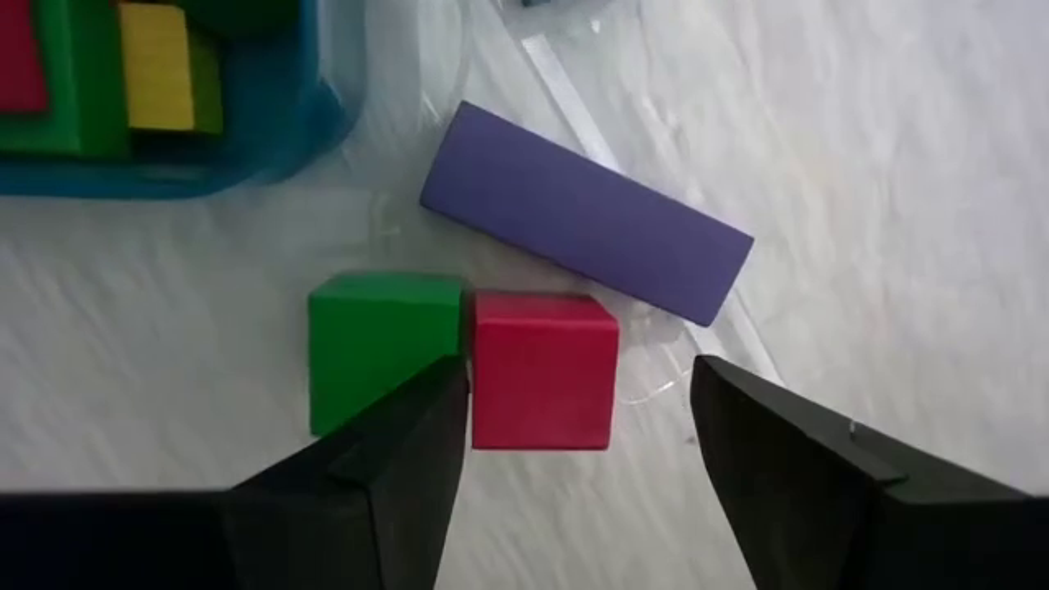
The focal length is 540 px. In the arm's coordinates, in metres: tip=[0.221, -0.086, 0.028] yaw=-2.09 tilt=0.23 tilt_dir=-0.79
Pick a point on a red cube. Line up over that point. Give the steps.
Red cube: at (544, 335)
Going straight down, the gripper lands at: (568, 376)
Gap right in the image ≈ -0.005 m
Gap up in the image ≈ 0.010 m
Image right, in the arm's axes = (cos(yaw), sin(yaw)) = (cos(-2.09), sin(-2.09)) = (-0.496, -0.868)
Image up, in the arm's axes = (-sin(yaw), cos(yaw)) = (0.868, -0.496)
Move = gap right × image right + gap up × image up = -0.005 × (-0.496, -0.868) + 0.010 × (0.868, -0.496) = (0.011, -0.001) m
New position = tip + move = (0.221, -0.086) + (0.011, -0.001) = (0.232, -0.087) m
Length of the move = √(0.011² + (-0.001)²) = 0.011 m
Lined up before the move (within 0.02 m)? 0.011 < 0.02, so yes
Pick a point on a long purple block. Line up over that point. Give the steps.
Long purple block: at (512, 186)
Going straight down, the gripper lands at: (568, 376)
Gap right in the image ≈ -0.012 m
Gap up in the image ≈ 0.041 m
Image right, in the arm's axes = (cos(yaw), sin(yaw)) = (cos(-2.09), sin(-2.09)) = (-0.496, -0.868)
Image up, in the arm's axes = (-sin(yaw), cos(yaw)) = (0.868, -0.496)
Move = gap right × image right + gap up × image up = -0.012 × (-0.496, -0.868) + 0.041 × (0.868, -0.496) = (0.042, -0.010) m
New position = tip + move = (0.221, -0.086) + (0.042, -0.010) = (0.263, -0.096) m
Length of the move = √(0.042² + (-0.010)²) = 0.043 m
Lined up before the move (within 0.02 m)? 0.043 ≥ 0.02, so no
